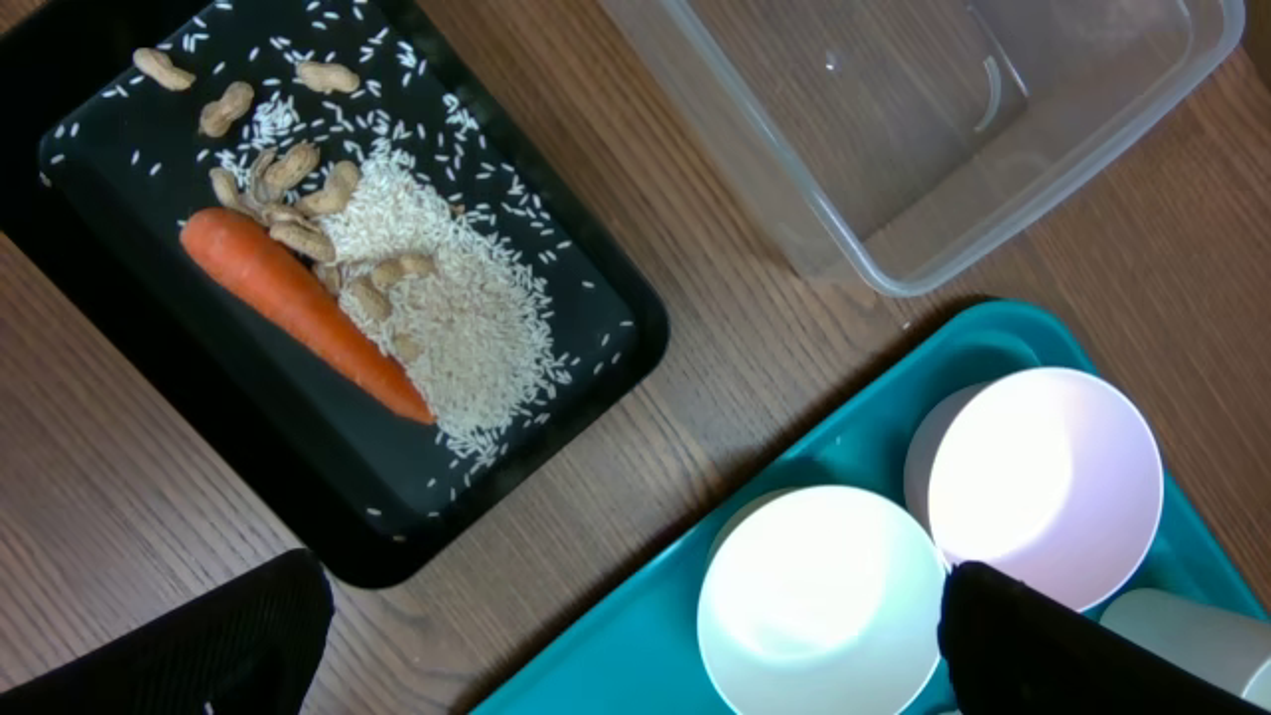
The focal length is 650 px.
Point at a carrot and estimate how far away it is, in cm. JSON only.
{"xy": [241, 257], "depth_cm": 27.8}
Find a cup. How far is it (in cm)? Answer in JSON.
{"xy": [1035, 475], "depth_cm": 33.3}
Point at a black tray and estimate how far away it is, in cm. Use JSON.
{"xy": [292, 426], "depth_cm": 30.8}
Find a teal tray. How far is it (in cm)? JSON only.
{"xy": [620, 666], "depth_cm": 33.0}
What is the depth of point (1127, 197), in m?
0.350
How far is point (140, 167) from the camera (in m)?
0.295
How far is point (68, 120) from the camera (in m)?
0.291
